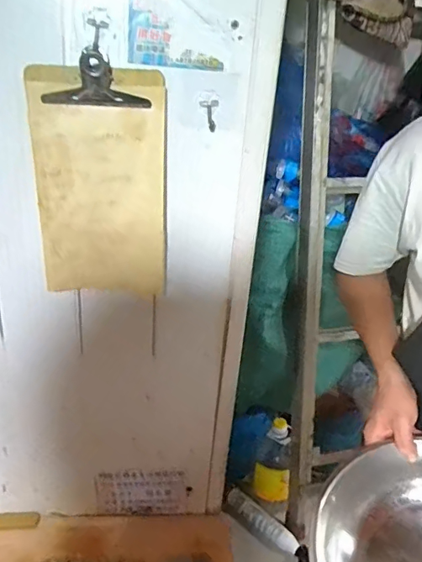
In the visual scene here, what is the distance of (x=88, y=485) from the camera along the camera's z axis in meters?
0.774

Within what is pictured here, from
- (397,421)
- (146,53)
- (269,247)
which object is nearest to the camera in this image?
(146,53)

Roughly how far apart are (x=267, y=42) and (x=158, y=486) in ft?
2.198

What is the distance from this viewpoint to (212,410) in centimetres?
71.2

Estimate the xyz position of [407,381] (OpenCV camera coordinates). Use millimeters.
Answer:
(284, 146, 689)

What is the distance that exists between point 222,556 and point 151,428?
220 millimetres

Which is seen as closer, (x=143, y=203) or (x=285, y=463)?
(x=143, y=203)

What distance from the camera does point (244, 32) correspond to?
1.634 ft

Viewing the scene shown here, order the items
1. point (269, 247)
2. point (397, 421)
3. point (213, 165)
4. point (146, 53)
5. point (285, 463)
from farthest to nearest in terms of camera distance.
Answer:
point (285, 463) > point (269, 247) > point (397, 421) > point (213, 165) > point (146, 53)

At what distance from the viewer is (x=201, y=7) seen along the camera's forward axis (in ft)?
1.600

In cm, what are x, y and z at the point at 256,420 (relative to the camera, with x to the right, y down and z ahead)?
(15.5, 47.3, 161.5)

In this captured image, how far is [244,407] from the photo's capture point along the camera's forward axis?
1.377m

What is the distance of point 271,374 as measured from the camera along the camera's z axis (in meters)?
1.364

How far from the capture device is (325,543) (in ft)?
2.013

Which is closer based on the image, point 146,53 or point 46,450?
point 146,53

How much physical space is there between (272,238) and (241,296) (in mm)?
654

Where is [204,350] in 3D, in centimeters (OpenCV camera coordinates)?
(-0.9, 9.8, 67.0)

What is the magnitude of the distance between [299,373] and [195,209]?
3.021 feet

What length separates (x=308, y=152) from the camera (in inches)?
47.07

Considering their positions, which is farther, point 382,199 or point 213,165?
point 382,199

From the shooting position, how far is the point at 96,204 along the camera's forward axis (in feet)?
1.822

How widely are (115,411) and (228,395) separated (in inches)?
6.79

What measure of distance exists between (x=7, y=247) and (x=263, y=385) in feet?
3.125
